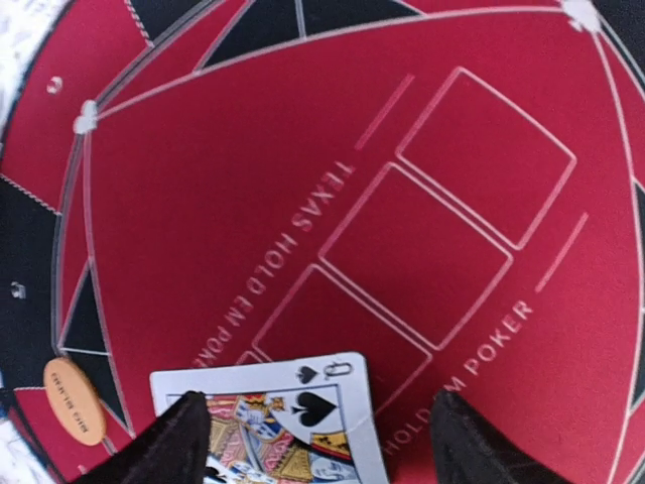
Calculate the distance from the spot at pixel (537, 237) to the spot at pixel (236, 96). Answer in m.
The distance is about 0.104 m.

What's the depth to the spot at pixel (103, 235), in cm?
Its depth is about 12.2 cm.

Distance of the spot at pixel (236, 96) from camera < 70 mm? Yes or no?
no

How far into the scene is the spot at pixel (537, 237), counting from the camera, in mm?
86 mm, roughly.

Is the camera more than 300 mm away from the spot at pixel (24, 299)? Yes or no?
no

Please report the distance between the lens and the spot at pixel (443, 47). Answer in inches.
3.5 in from the camera.

